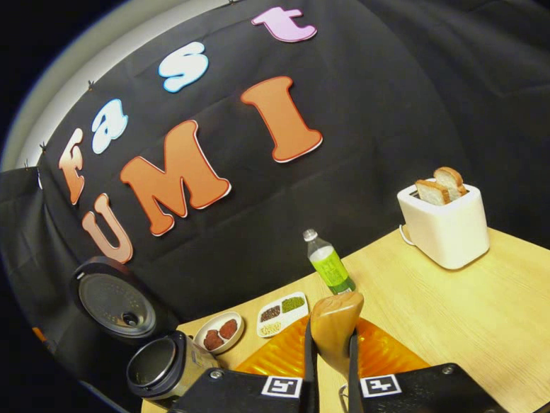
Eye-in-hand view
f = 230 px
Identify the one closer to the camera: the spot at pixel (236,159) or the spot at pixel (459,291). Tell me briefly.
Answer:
It looks like the spot at pixel (459,291) is nearer.
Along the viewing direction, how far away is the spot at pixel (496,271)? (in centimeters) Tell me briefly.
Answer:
About 24.3 cm from the camera.
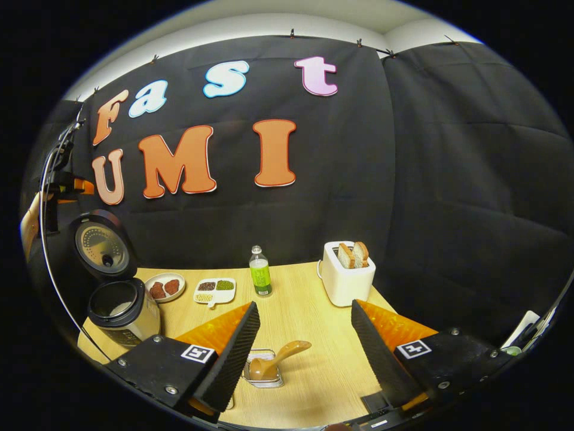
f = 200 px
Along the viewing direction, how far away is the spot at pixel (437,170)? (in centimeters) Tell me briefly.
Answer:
About 59.3 cm from the camera.
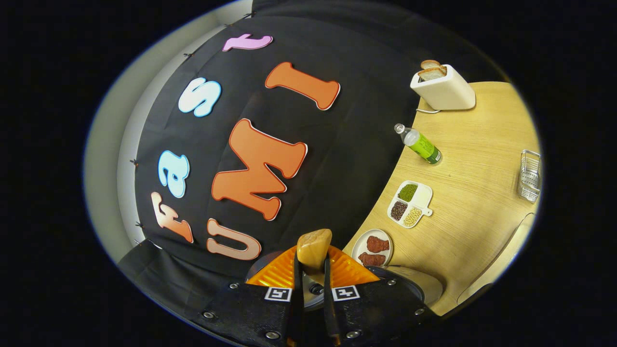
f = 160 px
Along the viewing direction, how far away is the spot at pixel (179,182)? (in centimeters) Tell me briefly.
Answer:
About 59.4 cm from the camera.
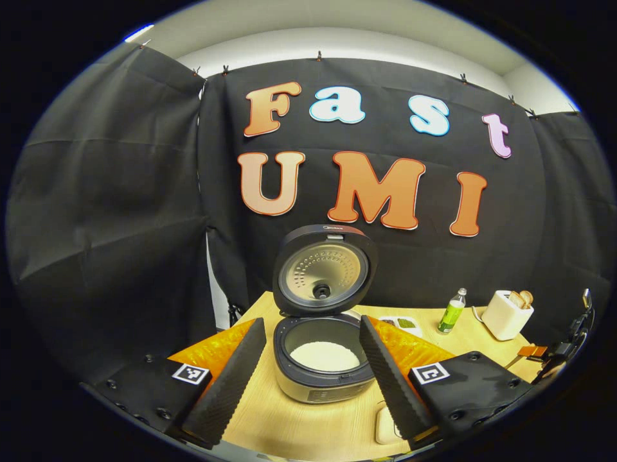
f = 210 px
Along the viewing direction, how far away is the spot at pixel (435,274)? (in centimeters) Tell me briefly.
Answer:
About 73.2 cm from the camera.
